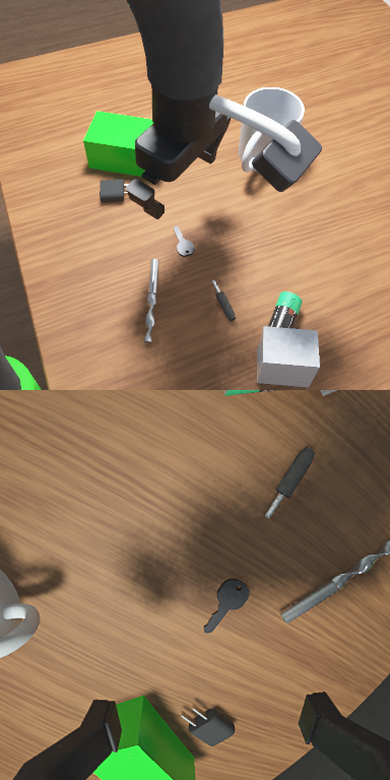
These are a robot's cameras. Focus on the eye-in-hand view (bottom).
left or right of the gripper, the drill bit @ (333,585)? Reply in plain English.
To line up with the drill bit @ (333,585), the gripper must shift right.

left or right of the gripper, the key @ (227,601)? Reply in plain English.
To line up with the key @ (227,601), the gripper must shift right.

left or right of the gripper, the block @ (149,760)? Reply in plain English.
To line up with the block @ (149,760), the gripper must shift left.

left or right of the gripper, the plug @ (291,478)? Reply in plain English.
To line up with the plug @ (291,478), the gripper must shift right.

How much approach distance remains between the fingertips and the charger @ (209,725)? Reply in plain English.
Along the tool axis, the charger @ (209,725) sits beyond the tool tip by 7.5 cm.

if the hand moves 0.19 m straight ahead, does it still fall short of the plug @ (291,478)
no

